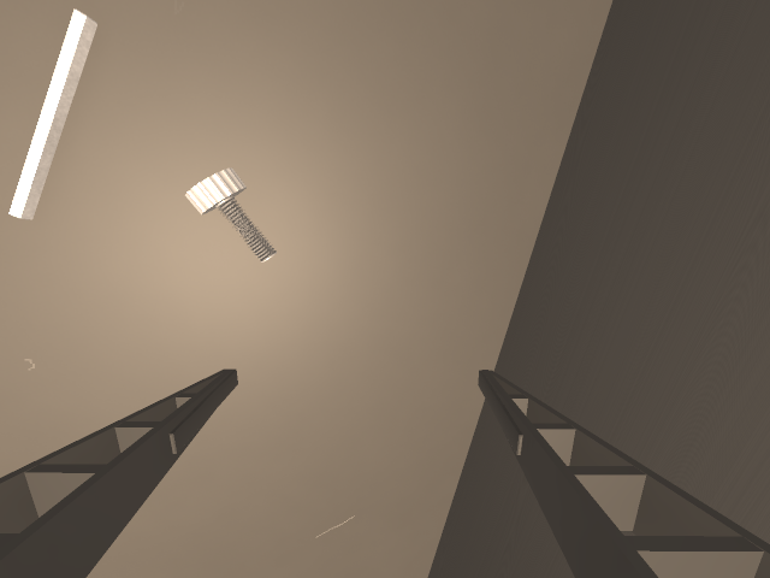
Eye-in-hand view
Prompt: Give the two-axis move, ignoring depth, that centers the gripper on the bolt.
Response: left by 4.6 cm / up by 6.5 cm

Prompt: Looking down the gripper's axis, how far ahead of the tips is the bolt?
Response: 0.6 cm

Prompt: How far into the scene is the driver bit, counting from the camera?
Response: 9.6 cm

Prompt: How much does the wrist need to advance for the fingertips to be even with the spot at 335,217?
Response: 3.6 cm

